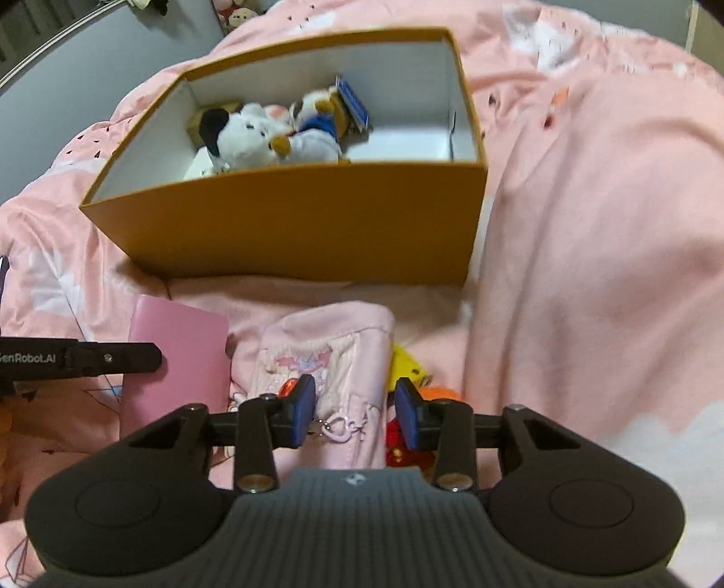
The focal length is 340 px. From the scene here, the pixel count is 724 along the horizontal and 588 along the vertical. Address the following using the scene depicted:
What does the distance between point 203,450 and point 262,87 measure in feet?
1.222

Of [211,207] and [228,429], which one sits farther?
[211,207]

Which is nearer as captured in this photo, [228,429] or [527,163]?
[228,429]

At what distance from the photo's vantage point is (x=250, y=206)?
188mm

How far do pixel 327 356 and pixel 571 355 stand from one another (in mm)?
108

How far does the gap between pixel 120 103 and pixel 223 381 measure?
0.676 meters

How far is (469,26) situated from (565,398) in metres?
0.487

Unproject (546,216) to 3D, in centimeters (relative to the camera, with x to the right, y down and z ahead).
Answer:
(9.1, -4.3, 14.1)

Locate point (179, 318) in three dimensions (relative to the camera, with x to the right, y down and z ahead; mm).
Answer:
(-116, 8, 199)

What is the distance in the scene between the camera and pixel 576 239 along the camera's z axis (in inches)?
4.81

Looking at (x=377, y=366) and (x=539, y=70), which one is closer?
(x=377, y=366)

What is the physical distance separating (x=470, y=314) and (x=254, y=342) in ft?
0.520

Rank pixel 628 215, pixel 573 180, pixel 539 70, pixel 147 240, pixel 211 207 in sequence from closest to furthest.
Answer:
pixel 628 215
pixel 573 180
pixel 211 207
pixel 147 240
pixel 539 70

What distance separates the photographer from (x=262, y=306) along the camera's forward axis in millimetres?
250

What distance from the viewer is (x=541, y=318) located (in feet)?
0.437

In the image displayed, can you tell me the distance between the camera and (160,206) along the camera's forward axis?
0.634ft

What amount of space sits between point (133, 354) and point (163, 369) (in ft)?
0.104

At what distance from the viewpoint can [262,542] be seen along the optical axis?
0.041m

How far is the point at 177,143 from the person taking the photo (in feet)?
1.011

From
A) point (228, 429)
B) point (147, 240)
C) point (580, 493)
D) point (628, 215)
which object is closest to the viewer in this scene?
point (580, 493)

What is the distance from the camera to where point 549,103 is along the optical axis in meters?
0.260

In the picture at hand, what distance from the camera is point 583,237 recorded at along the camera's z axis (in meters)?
0.120

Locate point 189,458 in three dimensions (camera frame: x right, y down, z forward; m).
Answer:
(-0.036, 0.033, 0.061)
